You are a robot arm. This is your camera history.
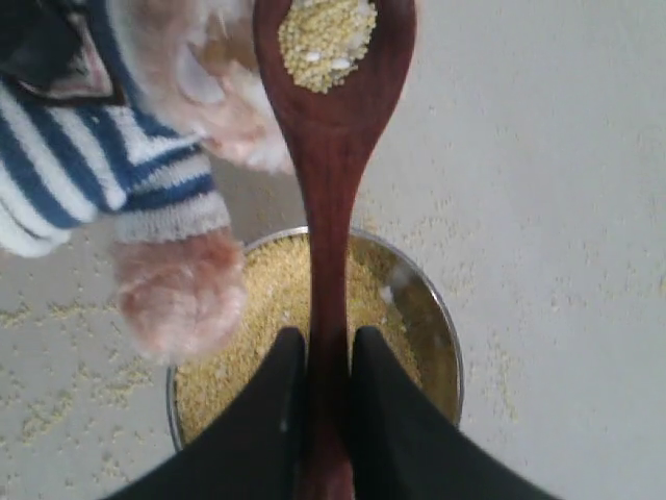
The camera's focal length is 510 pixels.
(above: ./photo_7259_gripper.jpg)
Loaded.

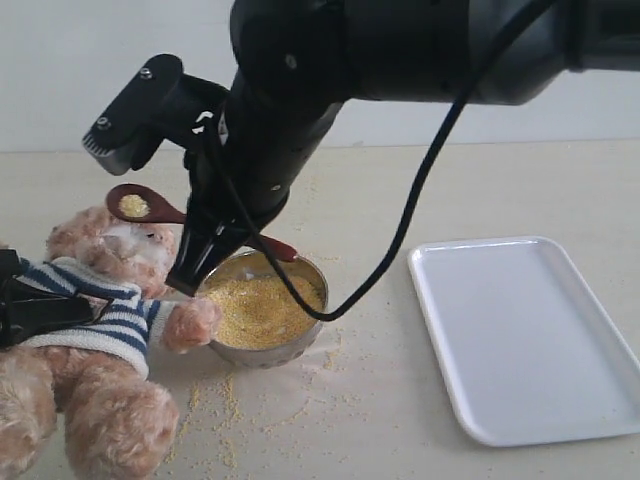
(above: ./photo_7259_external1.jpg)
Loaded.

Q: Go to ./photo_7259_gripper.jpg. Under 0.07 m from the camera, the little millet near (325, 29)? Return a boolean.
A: false
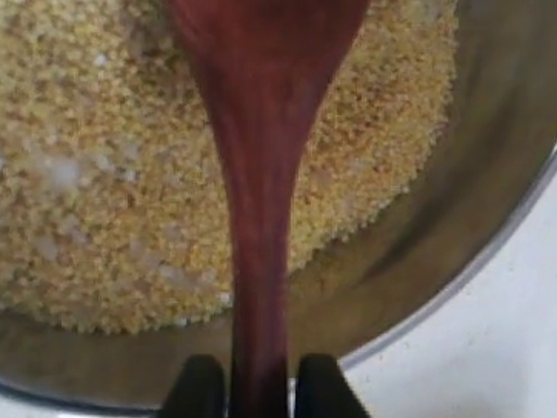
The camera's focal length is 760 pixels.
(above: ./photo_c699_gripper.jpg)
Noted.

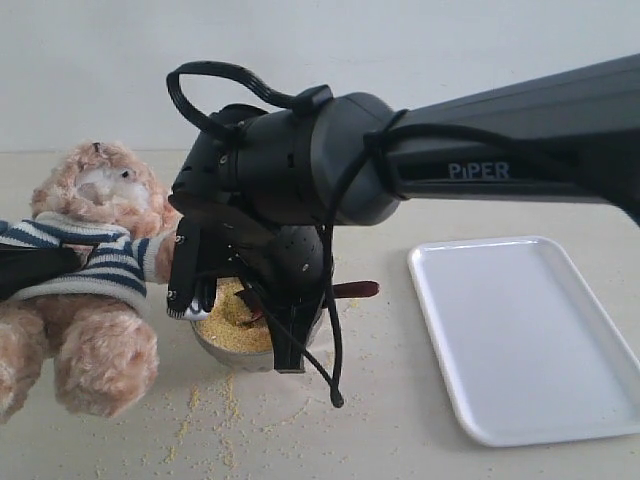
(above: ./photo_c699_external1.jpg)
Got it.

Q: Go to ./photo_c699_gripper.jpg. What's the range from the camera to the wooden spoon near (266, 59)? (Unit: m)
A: 0.110 m
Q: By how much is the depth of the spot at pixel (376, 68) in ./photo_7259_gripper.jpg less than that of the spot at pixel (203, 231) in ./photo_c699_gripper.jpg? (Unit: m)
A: 0.032 m
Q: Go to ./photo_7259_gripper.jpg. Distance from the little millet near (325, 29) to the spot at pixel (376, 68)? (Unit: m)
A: 0.014 m
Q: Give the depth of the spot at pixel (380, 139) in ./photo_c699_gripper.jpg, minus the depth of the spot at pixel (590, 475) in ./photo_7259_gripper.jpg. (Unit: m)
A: -0.171 m
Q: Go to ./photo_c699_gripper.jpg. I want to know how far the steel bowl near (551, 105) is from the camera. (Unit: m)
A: 0.150 m
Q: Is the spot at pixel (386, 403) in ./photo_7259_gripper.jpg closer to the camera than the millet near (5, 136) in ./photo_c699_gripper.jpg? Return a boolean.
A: true
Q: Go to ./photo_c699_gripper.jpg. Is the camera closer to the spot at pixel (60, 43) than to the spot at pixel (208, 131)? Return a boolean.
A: true
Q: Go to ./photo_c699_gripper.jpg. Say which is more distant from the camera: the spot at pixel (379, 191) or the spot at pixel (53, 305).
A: the spot at pixel (379, 191)
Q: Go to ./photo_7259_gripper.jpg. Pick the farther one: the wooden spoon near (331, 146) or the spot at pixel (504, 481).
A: the wooden spoon near (331, 146)
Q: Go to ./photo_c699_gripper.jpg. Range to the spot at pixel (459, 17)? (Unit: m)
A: 0.158 m
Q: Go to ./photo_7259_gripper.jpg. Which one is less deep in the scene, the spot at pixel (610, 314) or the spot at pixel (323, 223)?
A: the spot at pixel (323, 223)
